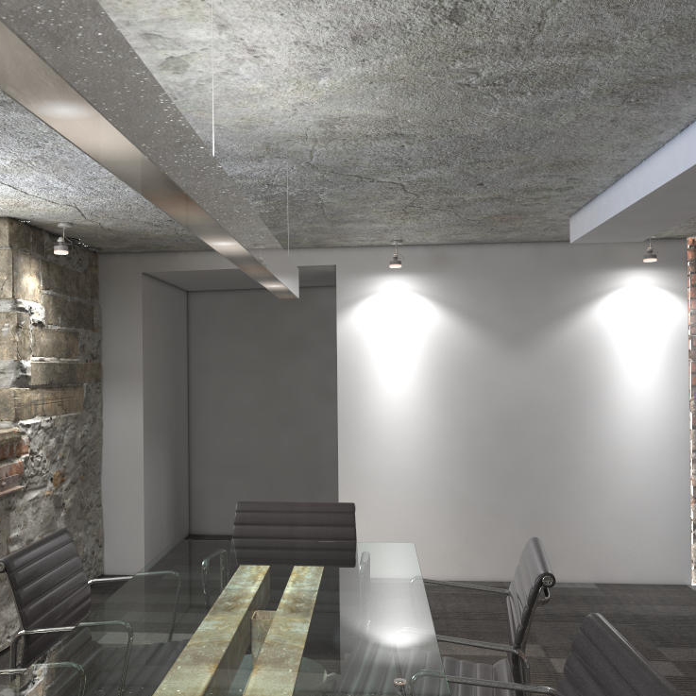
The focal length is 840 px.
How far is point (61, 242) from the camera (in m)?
4.413
